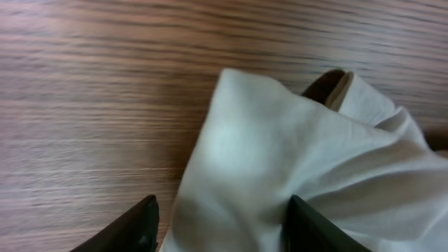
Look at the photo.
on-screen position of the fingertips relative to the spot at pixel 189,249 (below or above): above
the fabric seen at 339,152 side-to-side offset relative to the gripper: right 5.6 centimeters
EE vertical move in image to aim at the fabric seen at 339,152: up
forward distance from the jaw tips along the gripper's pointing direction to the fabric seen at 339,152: 2.2 centimeters
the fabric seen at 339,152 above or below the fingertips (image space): above
